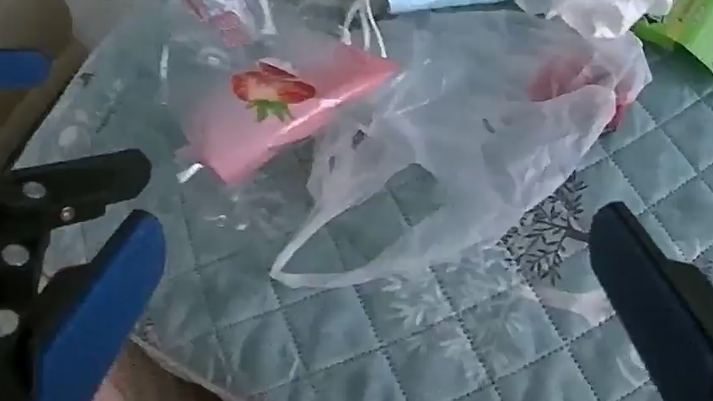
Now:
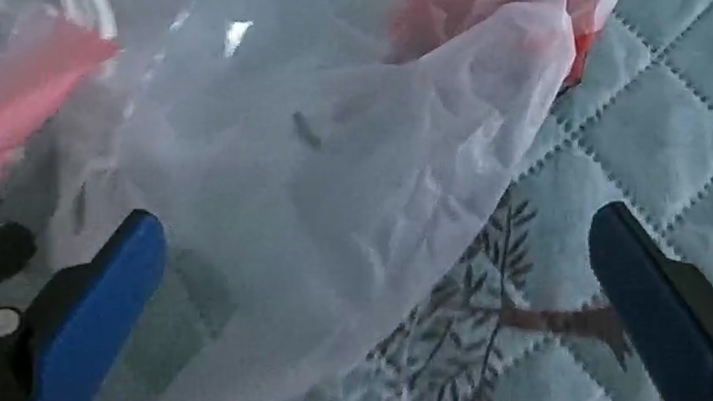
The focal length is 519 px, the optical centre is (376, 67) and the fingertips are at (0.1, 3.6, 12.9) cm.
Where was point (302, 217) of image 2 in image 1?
[485, 161]
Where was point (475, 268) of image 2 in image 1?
[556, 207]
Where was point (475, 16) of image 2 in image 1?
[572, 88]
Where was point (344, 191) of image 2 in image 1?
[503, 155]
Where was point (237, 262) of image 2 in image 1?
[451, 181]
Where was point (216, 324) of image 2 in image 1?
[416, 218]
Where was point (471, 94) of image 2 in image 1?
[567, 120]
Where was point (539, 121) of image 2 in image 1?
[595, 140]
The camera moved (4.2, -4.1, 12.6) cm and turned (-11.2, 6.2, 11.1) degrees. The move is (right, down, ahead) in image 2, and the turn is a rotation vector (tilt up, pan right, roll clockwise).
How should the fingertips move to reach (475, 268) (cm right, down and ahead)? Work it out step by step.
Match in image 1: (556, 207)
Lens distortion: large, but it mostly cancels out here
Corrected for the turn = (556, 207) rotated by (11.2, -6.2, -11.1) degrees = (504, 71)
Shift in y = 71 - 268 = -197 px
Pixels from centre = 71 - 67 = 4 px
Depth = (focal length · move down - pixels from centre · move ahead) / shift = (519 · (-4.1) - 4 · 12.6) / (-197) = (-2127.9 - 50.4) / (-197) = -2178.3 / (-197) = 11.1 cm
Right of the camera ≈ 2.3 cm
Down from the camera ≈ 4.6 cm
From the fingertips = (right, down, depth) - fingertips = (2.3, 4.6, 11.1) - (0.1, 3.6, 12.9) = (2.2, 1.0, -1.8) cm
If I closed now, would that point be between the fingertips? maybe
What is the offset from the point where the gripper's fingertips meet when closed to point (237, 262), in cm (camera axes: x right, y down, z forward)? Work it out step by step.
Match in image 1: (451, 181)
Lens distortion: large, but it mostly cancels out here
Corrected for the turn = (451, 181) rotated by (11.2, -6.2, -11.1) degrees = (404, 67)
Shift in y = 67 - 262 = -195 px
Pixels from centre = 67 - 67 = 0 px
Depth = (focal length · move down - pixels from centre · move ahead) / shift = (519 · (-4.1) - 0 · 12.6) / (-195) = (-2127.9 - 0) / (-195) = -2127.9 / (-195) = 10.9 cm
Right of the camera ≈ -3.2 cm
Down from the camera ≈ 4.4 cm
From the fingertips = (right, down, depth) - fingertips = (-3.2, 4.4, 10.9) - (0.1, 3.6, 12.9) = (-3.3, 0.8, -2.0) cm
If I closed now, would that point be between the fingertips? maybe
